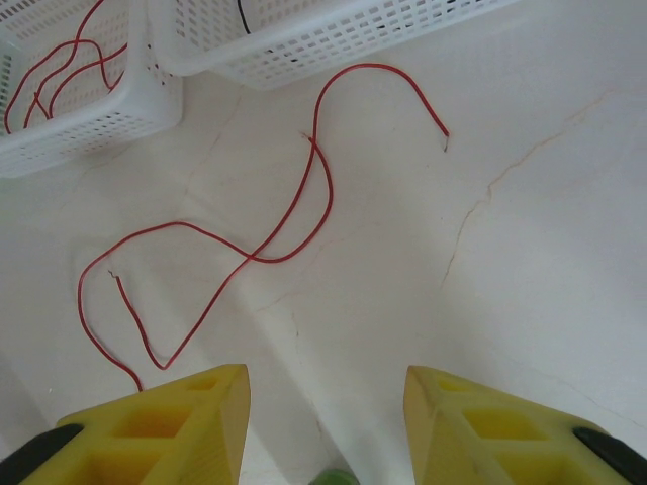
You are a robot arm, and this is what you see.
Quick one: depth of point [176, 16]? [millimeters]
About 325 mm from the camera.
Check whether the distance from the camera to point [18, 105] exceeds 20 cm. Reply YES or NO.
YES
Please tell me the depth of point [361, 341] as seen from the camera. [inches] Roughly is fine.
12 in from the camera.
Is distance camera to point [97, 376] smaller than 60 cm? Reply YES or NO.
YES
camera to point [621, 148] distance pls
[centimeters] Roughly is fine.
Around 27 cm.
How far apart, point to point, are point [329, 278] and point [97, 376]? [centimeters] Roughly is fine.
Somewhere around 27 cm.
